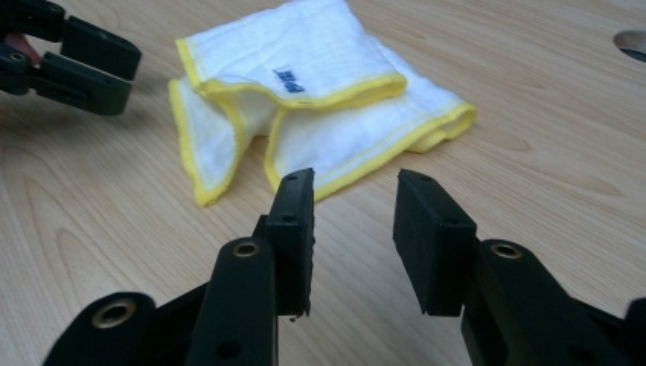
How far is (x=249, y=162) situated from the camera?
20.1cm

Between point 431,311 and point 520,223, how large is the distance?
12.2 cm

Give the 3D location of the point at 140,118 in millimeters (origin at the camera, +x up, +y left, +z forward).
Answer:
(44, 125, 226)

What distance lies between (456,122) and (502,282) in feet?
0.524

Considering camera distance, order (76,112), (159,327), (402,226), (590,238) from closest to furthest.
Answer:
1. (159,327)
2. (402,226)
3. (590,238)
4. (76,112)

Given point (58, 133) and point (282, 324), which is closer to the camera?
point (282, 324)

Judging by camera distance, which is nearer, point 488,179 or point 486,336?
point 486,336

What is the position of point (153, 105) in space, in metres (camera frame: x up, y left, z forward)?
(0.054, 0.120, 0.234)

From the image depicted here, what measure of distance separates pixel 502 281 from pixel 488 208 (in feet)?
0.429

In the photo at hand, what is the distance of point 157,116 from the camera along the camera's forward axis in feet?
0.746

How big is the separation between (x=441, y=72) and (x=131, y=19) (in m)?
0.283

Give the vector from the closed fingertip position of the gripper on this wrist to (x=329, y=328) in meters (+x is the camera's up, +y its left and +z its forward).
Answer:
(-0.057, 0.006, 0.032)

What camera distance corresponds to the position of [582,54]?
258mm

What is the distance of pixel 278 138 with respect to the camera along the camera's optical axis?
0.187 m

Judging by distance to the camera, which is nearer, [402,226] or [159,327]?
[159,327]

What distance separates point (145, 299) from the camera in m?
0.058

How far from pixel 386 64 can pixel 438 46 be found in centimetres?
9.5

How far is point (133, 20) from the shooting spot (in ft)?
0.999

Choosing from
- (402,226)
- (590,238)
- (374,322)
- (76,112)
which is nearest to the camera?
(402,226)

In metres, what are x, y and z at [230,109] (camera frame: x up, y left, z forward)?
(0.039, 0.048, 0.174)

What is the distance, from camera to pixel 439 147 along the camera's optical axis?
20.5cm

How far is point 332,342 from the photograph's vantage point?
0.141 m

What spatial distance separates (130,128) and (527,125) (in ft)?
0.861

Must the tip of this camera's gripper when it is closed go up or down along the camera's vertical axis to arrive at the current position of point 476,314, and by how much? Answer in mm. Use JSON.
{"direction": "down", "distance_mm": 22}

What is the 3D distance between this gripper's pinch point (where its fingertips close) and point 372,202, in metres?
0.073

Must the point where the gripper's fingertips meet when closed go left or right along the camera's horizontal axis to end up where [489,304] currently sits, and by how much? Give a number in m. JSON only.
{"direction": "right", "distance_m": 0.023}

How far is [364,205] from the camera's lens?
181 mm
